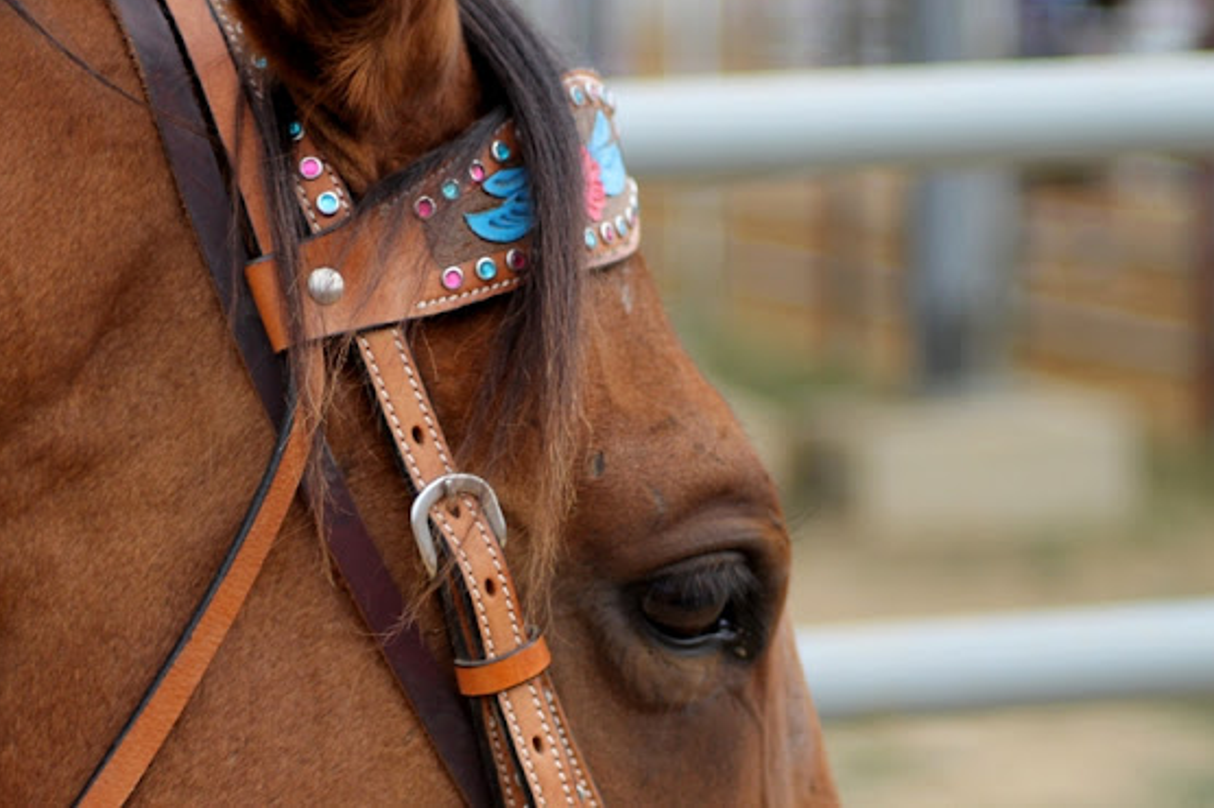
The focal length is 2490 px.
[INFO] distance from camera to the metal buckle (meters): 0.915
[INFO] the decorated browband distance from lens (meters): 0.925
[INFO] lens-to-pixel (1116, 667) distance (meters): 1.249
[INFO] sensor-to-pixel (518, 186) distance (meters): 0.946
